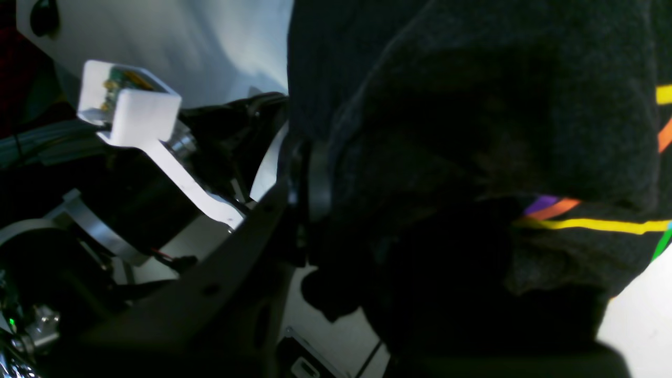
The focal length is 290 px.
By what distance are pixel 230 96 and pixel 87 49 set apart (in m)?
0.317

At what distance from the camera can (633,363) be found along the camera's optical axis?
6.64 inches

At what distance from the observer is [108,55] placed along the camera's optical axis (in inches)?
15.31

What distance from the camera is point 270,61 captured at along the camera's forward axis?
241mm

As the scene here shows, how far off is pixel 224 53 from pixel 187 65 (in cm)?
6.5

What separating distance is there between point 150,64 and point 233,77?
148 mm

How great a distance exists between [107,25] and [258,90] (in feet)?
0.894

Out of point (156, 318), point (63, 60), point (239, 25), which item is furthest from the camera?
point (63, 60)

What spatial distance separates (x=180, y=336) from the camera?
4.6cm

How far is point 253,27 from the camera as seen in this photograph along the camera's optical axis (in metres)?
0.239

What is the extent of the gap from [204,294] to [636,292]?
22.1 centimetres

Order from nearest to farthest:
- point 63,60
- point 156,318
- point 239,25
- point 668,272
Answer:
point 156,318 → point 668,272 → point 239,25 → point 63,60

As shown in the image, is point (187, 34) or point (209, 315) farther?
point (187, 34)

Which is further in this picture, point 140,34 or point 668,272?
point 140,34

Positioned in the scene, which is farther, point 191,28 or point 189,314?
point 191,28

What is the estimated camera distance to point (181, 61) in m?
0.306

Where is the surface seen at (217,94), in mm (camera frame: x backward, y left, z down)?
(-293, 122, -96)

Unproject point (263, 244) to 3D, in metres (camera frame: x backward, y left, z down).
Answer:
(-0.069, 0.017, 0.013)

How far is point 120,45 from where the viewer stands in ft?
1.190

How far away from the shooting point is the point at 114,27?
35.4cm

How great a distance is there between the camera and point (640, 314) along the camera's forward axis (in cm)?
16.0

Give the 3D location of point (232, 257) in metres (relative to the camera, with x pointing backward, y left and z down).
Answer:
(-0.065, 0.024, 0.015)

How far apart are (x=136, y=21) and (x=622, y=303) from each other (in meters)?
0.499
